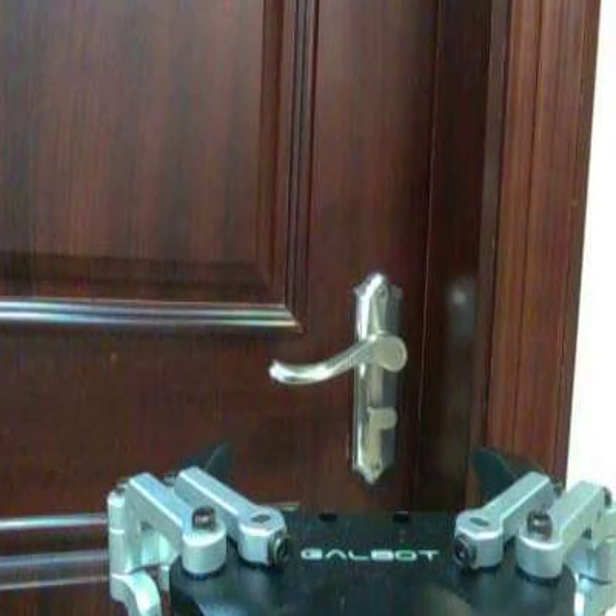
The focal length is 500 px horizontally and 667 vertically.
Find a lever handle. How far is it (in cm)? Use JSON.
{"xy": [385, 351], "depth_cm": 40.8}
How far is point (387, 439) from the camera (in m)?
0.445
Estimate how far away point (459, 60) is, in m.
0.409
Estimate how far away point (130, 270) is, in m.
0.404
